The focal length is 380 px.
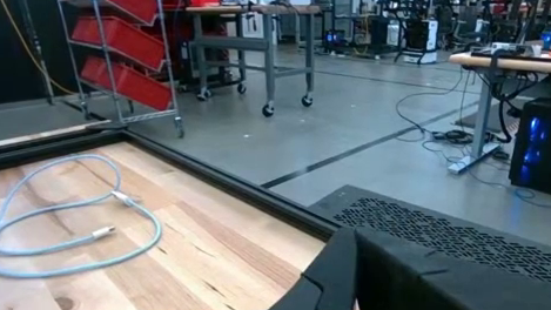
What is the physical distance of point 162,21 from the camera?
298.5 centimetres

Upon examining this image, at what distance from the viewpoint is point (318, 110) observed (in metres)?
3.85

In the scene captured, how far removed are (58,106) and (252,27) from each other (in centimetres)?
210.4

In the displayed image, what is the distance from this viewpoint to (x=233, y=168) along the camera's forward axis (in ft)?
8.50

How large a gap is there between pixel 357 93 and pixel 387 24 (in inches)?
52.67

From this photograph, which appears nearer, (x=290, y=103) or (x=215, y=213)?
(x=215, y=213)

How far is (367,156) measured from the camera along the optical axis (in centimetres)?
265.3

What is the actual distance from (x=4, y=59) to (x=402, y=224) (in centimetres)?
398.6

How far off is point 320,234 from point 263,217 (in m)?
0.08

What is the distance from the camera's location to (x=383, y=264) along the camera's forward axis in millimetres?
78

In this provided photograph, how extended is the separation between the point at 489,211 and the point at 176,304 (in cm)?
196.2

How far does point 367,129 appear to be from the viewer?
3.23 metres

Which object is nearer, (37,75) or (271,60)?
(271,60)

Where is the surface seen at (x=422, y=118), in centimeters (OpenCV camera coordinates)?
(139.1, -35.1, 351.1)

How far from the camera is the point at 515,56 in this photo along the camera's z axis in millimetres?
1820

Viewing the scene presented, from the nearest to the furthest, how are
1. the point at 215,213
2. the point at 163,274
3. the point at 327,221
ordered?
the point at 163,274
the point at 327,221
the point at 215,213

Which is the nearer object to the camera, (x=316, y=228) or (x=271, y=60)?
(x=316, y=228)

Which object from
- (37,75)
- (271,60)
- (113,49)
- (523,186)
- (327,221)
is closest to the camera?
(327,221)

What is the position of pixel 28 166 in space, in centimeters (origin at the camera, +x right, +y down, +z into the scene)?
(-39.6, 1.9, 65.6)

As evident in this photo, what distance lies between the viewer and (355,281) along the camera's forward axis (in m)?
0.07

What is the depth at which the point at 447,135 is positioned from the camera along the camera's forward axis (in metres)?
2.97

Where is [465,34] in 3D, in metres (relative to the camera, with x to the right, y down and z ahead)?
(2.465, -1.561, 4.787)
